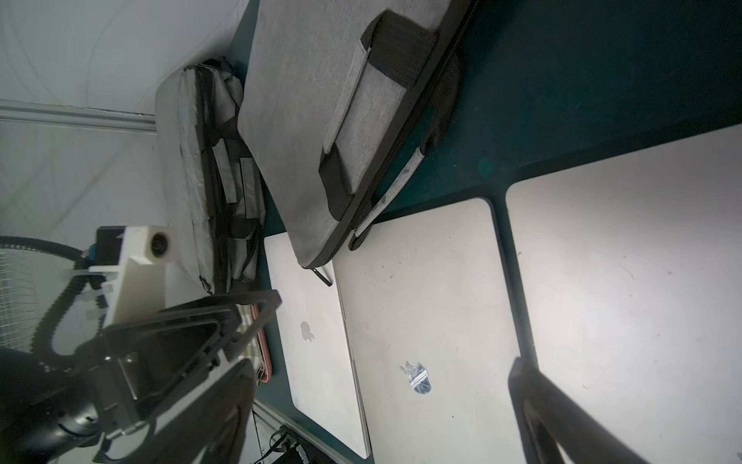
To aim directly at the grey bag @ (x=351, y=65), the end effector must shift, in its own camera frame, up.
The approach depth from the fingertips to the grey bag @ (x=351, y=65) is about 21.2 cm.
The arm's lateral step to align the jaws with the grey bag @ (x=351, y=65) is 2.5 cm to the left.
